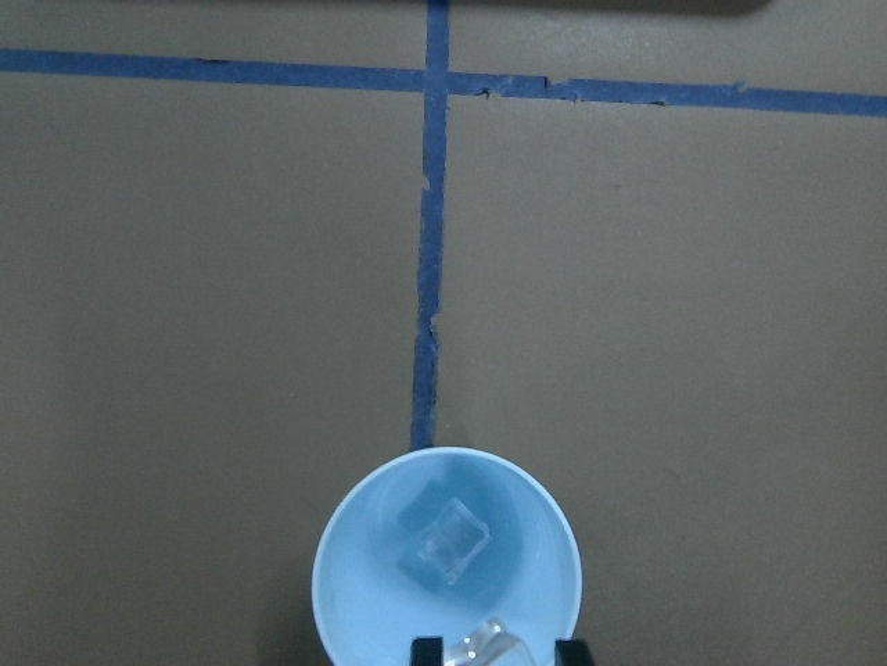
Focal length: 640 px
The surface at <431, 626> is 0.029 m above the table.
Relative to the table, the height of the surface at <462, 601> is 0.020 m.
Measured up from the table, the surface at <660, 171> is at 0.000 m.
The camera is 0.269 m above the table.
